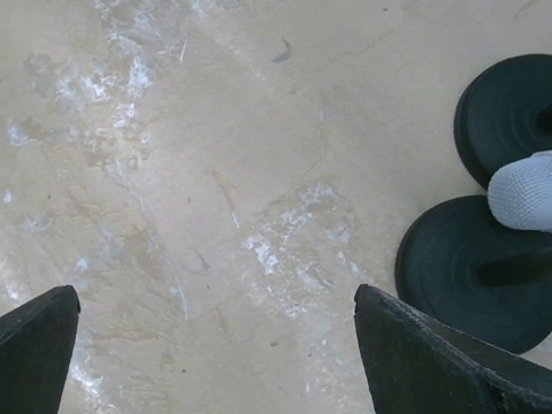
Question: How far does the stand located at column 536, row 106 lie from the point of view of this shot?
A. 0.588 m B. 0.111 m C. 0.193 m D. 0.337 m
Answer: D

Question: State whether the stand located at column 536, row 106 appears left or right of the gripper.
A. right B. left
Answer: A

